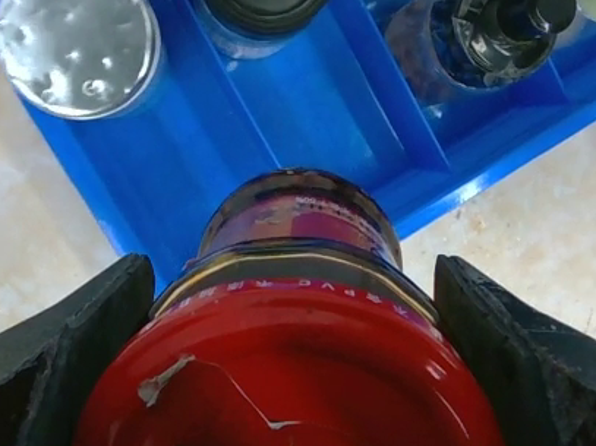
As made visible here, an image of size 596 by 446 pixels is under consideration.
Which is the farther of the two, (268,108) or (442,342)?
(268,108)

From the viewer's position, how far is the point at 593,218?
44.7cm

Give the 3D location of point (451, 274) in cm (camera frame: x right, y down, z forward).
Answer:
(3.1, 1.0, 13.1)

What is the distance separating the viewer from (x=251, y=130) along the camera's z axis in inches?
14.62

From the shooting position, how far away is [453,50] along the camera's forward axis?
29.7 centimetres

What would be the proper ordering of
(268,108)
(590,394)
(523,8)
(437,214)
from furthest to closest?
1. (268,108)
2. (437,214)
3. (523,8)
4. (590,394)

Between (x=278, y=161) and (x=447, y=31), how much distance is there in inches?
5.54

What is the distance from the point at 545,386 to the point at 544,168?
380mm

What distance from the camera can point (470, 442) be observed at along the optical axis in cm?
8.8

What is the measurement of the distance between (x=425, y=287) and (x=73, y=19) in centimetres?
28.8

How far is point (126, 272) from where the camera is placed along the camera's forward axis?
12.5 cm

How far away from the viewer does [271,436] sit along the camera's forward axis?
87mm

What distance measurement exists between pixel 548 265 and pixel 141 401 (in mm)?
410

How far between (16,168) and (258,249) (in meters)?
0.313

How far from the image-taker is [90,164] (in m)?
0.300

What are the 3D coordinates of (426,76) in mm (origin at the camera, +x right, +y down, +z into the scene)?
(68, -78, 333)

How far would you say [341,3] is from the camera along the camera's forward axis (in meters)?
0.363

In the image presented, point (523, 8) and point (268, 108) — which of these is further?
point (268, 108)

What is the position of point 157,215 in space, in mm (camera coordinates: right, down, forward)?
(-86, -5, 387)

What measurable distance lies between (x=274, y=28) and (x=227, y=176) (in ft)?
0.429

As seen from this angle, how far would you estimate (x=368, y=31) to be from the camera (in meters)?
0.347

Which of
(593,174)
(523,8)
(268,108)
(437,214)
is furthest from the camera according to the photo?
(593,174)

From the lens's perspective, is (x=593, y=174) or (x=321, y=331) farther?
(x=593, y=174)
